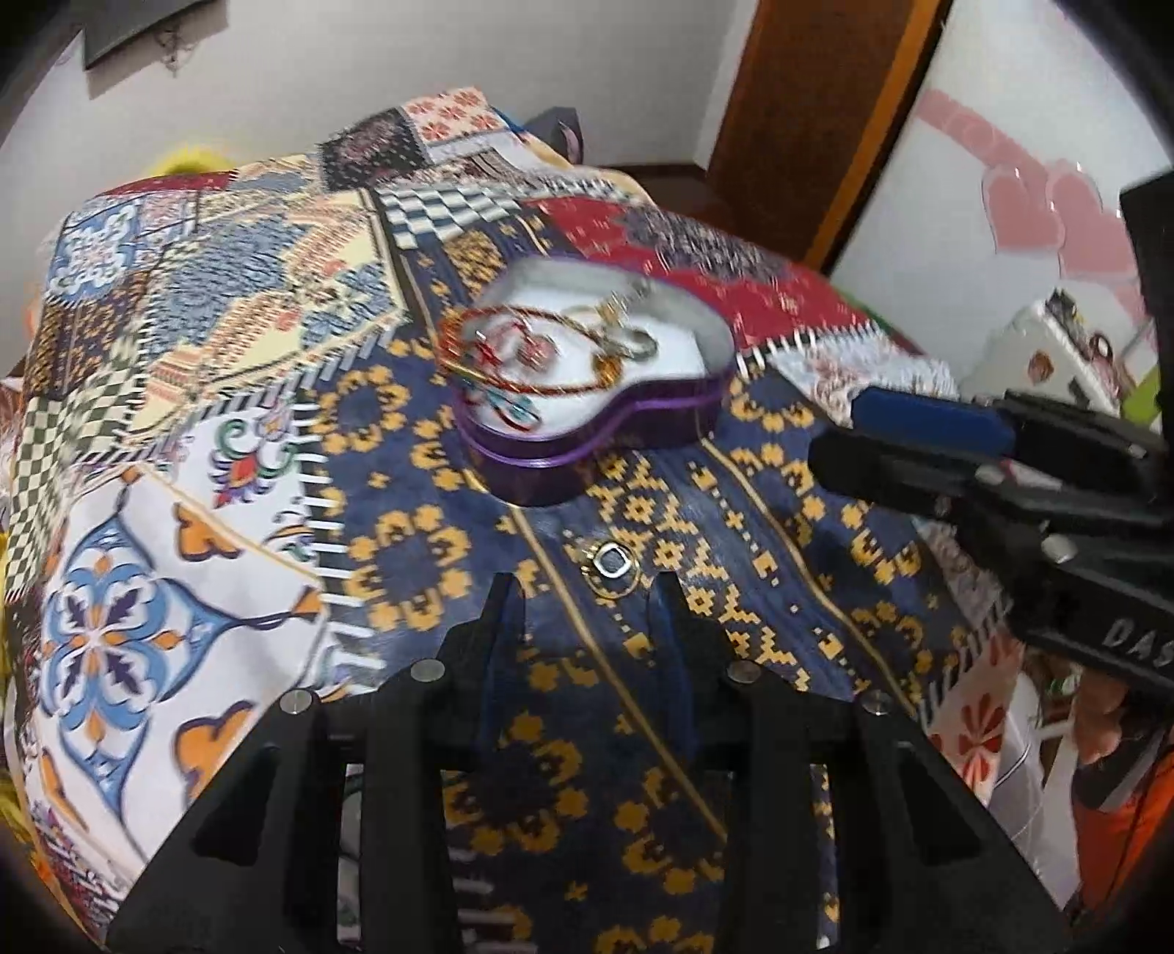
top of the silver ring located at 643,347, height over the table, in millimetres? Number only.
17
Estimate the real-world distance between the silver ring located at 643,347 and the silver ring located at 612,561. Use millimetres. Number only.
79
